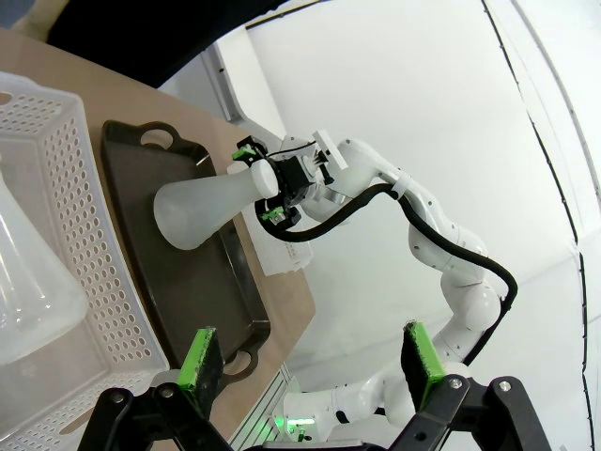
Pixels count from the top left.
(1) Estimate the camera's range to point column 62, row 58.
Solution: Looks like 1.1 ft.
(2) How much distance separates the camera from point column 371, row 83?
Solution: 4.9 ft, roughly.
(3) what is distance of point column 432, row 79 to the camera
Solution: Roughly 4.7 ft.
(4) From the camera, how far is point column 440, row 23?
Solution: About 4.5 ft from the camera.
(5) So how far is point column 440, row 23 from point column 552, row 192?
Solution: 3.3 ft or so.
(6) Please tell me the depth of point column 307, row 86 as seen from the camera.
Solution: That's 5.1 ft.
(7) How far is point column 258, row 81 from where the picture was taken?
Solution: Roughly 4.6 ft.
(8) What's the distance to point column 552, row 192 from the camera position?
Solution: 4.5 ft, roughly.
